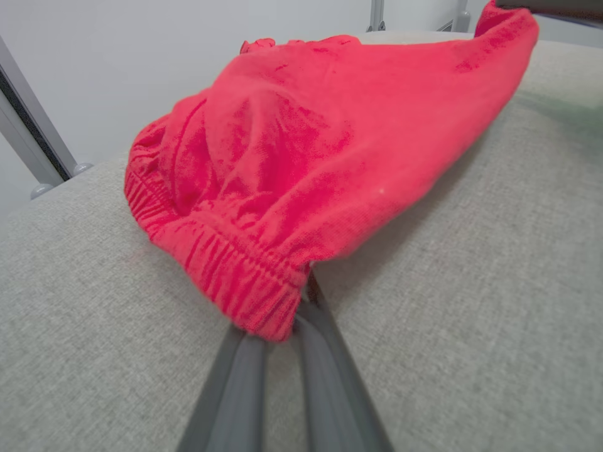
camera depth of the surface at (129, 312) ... 12 centimeters
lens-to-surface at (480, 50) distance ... 21 centimeters
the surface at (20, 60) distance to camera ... 39 centimeters
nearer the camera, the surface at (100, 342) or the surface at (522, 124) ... the surface at (100, 342)
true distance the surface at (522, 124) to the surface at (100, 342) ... 28 centimeters
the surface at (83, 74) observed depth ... 46 centimeters
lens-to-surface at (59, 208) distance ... 20 centimeters
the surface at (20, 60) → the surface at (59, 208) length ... 36 centimeters
